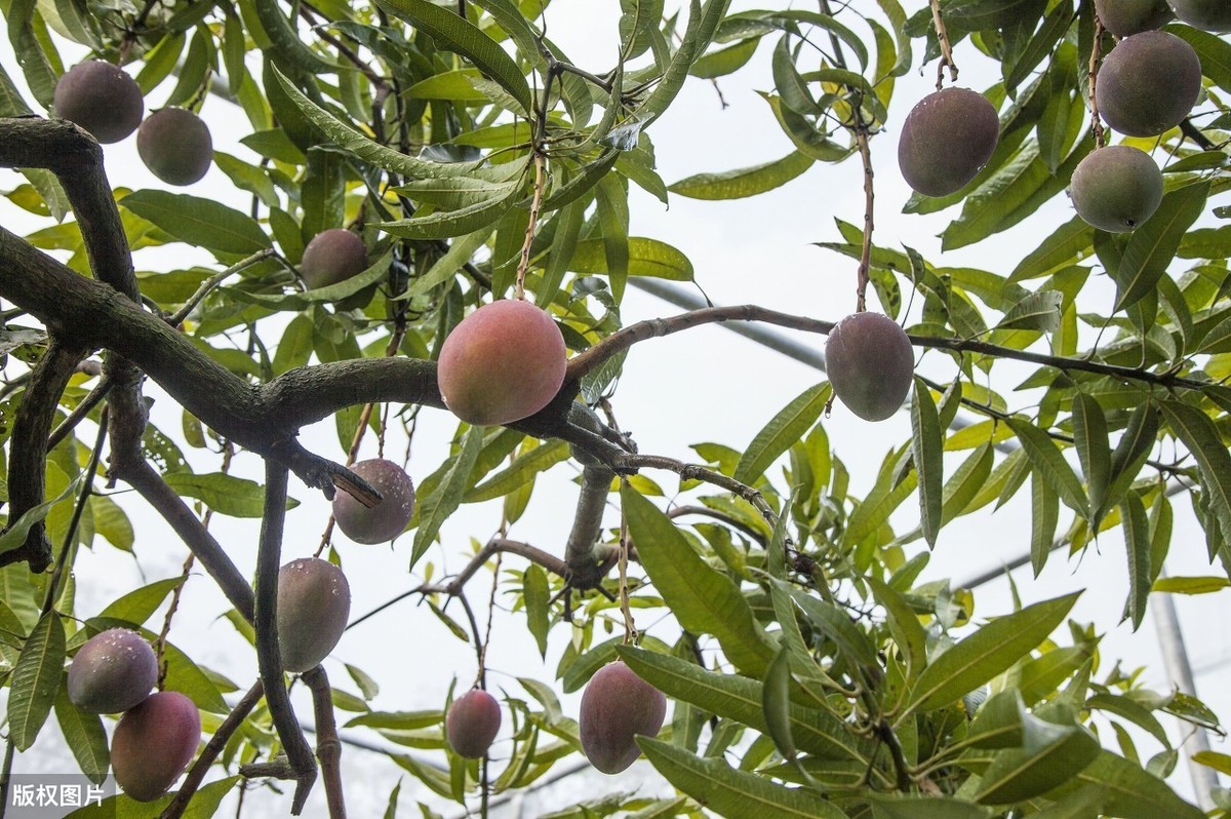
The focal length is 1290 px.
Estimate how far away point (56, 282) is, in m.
0.914
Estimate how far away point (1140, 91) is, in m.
1.077
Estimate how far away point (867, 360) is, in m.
1.094
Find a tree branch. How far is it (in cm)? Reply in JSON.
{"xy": [589, 530], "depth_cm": 156.1}
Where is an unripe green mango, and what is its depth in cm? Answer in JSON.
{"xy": [383, 511], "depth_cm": 118.7}
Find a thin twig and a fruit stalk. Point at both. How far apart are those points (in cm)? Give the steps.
Thin twig: at (826, 328), depth ~ 115.2 cm
Fruit stalk: at (530, 226), depth ~ 90.7 cm
Difference in the image plane ~ 25.4 cm
Depth difference = 115.2 - 90.7 = 24.5 cm
Total distance = sqrt(difference in the image plane**2 + depth difference**2) = sqrt(25.4**2 + 24.5**2) = 35.3 cm
